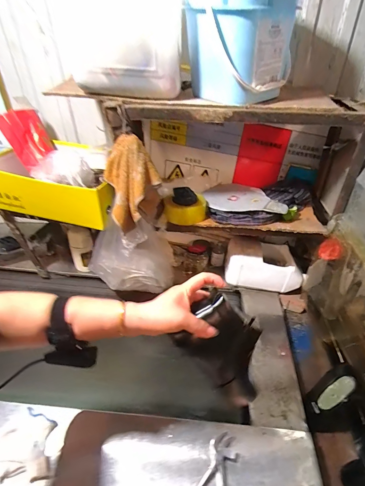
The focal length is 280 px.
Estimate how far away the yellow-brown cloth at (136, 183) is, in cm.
66.3
